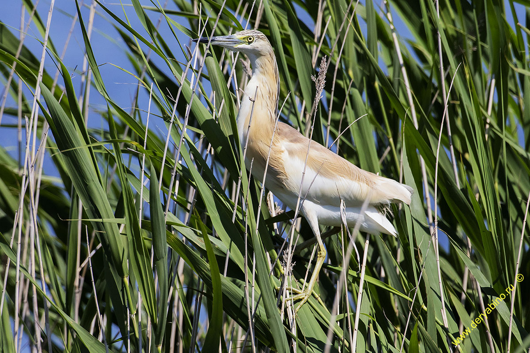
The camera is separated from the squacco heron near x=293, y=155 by 100.5 centimeters.
